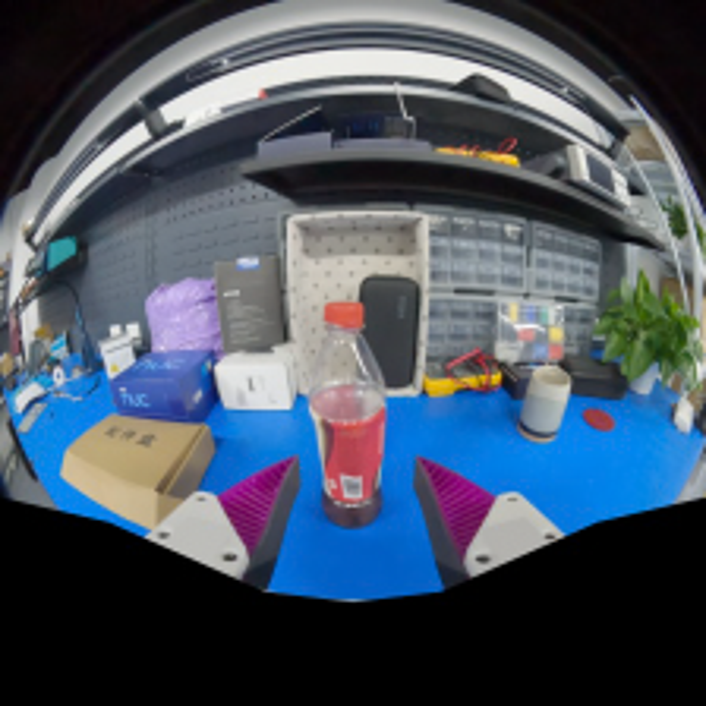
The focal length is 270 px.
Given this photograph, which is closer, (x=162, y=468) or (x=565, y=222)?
(x=162, y=468)

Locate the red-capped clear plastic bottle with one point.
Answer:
[348,411]

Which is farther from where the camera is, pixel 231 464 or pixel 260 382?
pixel 260 382

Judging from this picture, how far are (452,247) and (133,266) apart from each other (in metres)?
1.050

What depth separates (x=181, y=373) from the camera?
0.404 metres

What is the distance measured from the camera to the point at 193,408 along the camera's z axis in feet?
1.394

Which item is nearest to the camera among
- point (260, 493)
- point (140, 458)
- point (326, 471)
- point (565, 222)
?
point (260, 493)

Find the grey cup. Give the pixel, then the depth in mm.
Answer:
(546,398), 333 mm

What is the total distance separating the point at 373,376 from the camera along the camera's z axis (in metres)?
0.210

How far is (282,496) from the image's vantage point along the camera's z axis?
0.106m

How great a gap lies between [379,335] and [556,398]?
32.7cm

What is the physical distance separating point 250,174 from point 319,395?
0.430 meters

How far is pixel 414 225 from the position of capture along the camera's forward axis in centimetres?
47.5

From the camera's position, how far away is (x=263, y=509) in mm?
92

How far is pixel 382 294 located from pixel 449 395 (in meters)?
0.246

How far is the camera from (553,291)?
53.7 cm

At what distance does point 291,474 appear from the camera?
12.5 centimetres

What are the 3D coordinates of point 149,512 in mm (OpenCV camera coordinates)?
(-206, 161, 176)

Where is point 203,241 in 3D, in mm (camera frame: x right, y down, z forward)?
(-462, -336, 698)
